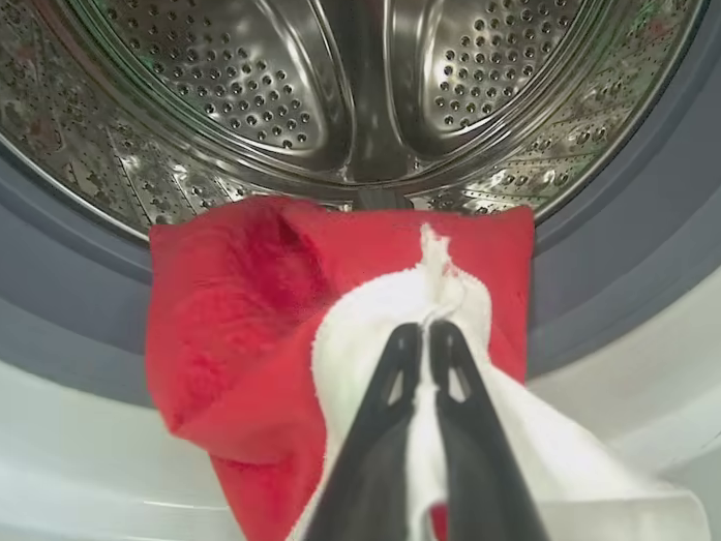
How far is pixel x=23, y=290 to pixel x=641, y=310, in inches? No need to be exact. 9
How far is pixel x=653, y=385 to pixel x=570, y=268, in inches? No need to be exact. 3
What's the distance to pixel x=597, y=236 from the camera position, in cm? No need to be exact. 19
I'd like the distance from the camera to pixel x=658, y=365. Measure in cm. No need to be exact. 20
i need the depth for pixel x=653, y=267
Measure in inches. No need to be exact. 7
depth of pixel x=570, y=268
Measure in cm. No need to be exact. 20
